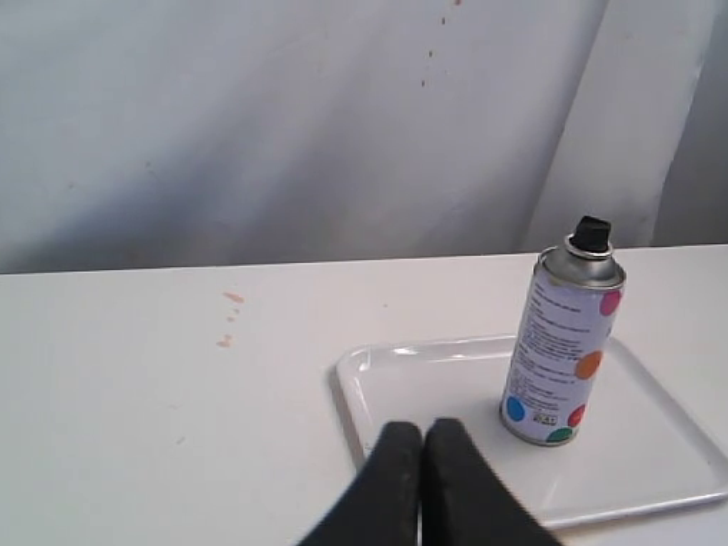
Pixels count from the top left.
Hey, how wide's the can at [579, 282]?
5.9 centimeters, roughly.
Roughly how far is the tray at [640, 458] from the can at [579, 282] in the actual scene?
My estimate is 17.0 centimeters.
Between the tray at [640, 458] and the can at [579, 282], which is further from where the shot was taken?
Probably the tray.
